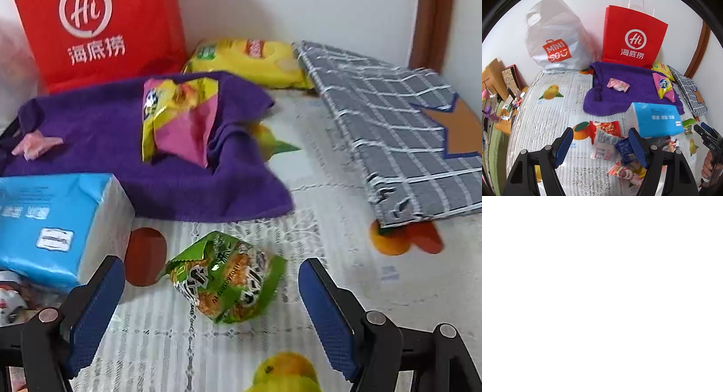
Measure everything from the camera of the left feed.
The crumpled green foil snack packet seen at (229, 278) vs pixel (110, 292): how much deeper into the scene is the first? -> 5.9 cm
How far from the camera would you say the fruit-print tablecloth seen at (188, 376) is? -> 14.3 cm
Depth comparison between pixel (309, 387) and pixel (110, 333): which is farther? -> pixel (110, 333)
How do pixel (240, 327) and pixel (376, 202) compare, which is closer to the camera? -> pixel (240, 327)
From the crumpled green foil snack packet seen at (229, 278), how far is the fruit-print tablecloth seen at (188, 376)? -> 7.1 cm
the depth at pixel (309, 66)? -> 31.3 cm
I want to know how far pixel (271, 56) is from the camera. -> 37.0 cm
